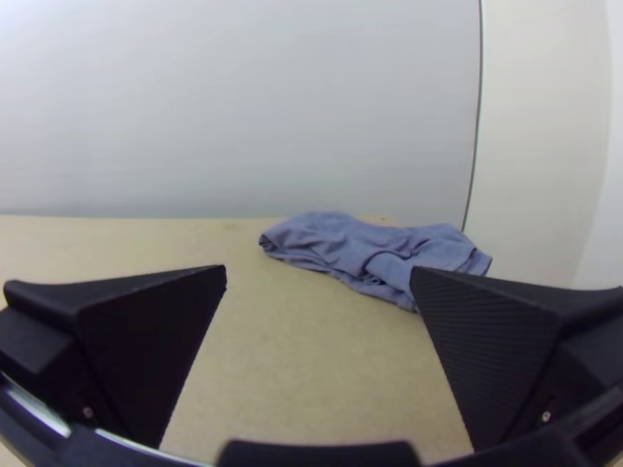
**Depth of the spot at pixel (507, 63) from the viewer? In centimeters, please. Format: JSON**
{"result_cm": 52}

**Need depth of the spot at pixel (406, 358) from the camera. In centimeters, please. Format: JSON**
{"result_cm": 25}

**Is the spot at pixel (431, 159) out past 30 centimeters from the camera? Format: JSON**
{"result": true}

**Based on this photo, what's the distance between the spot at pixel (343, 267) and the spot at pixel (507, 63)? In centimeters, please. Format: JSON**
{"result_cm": 65}

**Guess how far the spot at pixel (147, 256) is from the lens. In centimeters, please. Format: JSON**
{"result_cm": 39}

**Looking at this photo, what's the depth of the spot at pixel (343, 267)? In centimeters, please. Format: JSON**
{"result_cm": 36}

